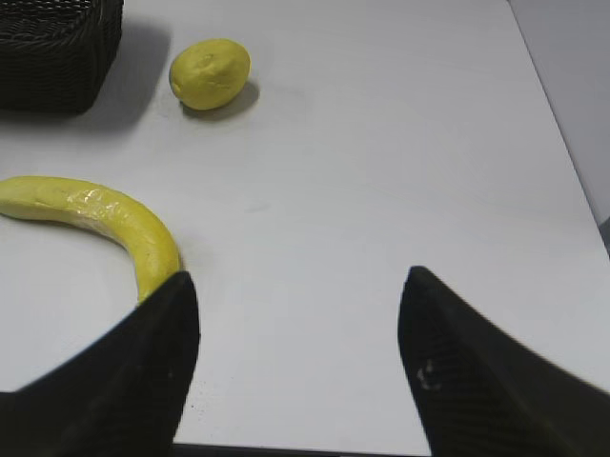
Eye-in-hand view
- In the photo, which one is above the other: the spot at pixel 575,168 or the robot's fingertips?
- The spot at pixel 575,168 appears above the robot's fingertips in the photo.
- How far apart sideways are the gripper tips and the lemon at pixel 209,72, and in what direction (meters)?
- Close to 0.086 meters to the left.
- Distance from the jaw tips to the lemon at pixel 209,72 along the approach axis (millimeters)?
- The lemon at pixel 209,72: 387 millimeters.
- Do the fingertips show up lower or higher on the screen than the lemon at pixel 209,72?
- In the 2D image, the fingertips appear lower than the lemon at pixel 209,72.
